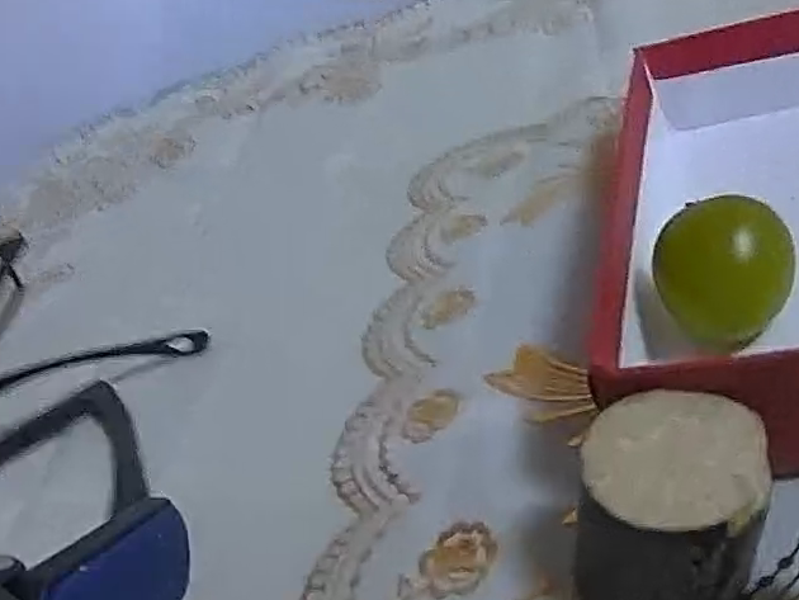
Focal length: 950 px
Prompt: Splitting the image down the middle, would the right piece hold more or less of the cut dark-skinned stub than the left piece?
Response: More.

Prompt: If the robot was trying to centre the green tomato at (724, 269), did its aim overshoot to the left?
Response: Yes.

